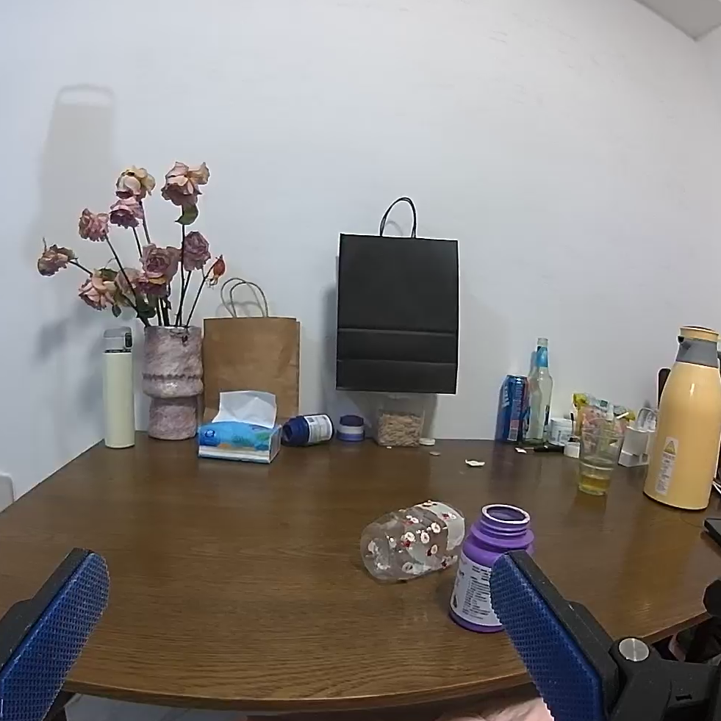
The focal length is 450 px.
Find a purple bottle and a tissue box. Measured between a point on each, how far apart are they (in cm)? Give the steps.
Purple bottle: at (498, 531), depth: about 32.7 cm
Tissue box: at (220, 439), depth: about 81.0 cm
Offset across the image: about 30.3 cm
Depth offset = 81.0 - 32.7 = 48.3 cm
Straight-line distance = sqrt(offset across the image^2 + depth offset^2) = sqrt(30.3^2 + 48.3^2) = 57.0 cm
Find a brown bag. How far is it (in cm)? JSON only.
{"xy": [253, 352], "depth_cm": 97.1}
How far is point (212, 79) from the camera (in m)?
0.885
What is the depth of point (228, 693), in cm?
26.6
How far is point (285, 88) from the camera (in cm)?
89.8
